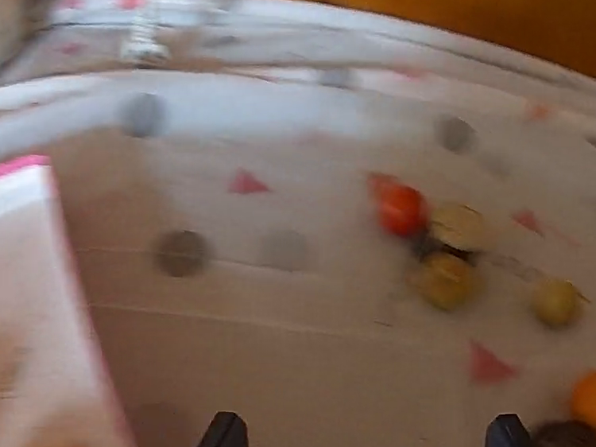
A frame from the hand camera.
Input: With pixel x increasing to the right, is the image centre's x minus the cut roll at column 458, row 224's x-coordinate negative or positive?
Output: Negative.
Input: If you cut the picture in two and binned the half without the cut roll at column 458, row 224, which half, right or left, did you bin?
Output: Left.
